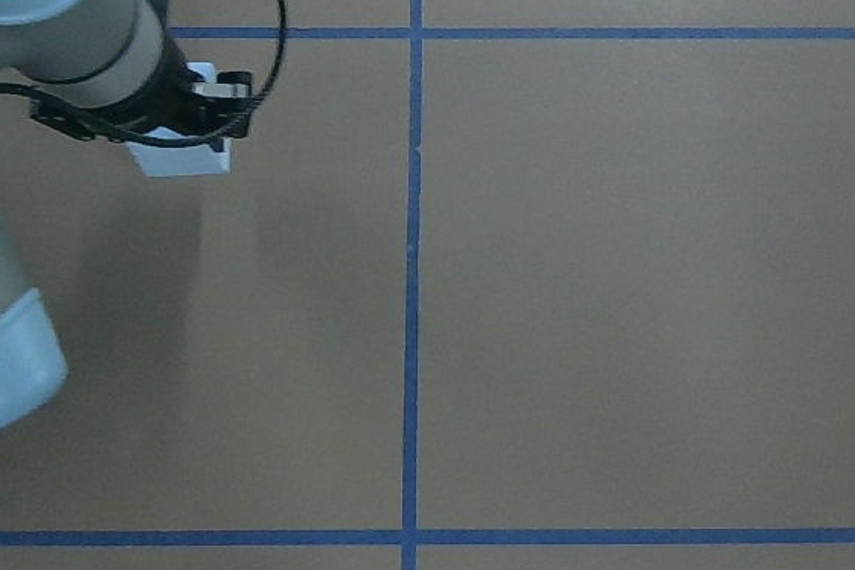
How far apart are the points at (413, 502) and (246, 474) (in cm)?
12.3
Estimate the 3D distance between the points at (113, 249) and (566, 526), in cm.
40.0
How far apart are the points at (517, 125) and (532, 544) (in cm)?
32.2
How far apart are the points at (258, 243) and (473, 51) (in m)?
0.239
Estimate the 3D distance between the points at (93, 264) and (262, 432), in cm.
18.6
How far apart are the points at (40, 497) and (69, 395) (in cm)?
7.3
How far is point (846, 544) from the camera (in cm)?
76.0
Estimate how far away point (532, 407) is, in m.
0.793
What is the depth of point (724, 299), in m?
0.822
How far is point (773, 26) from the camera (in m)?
0.903
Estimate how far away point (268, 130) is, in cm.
86.7
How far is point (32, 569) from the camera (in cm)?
74.5
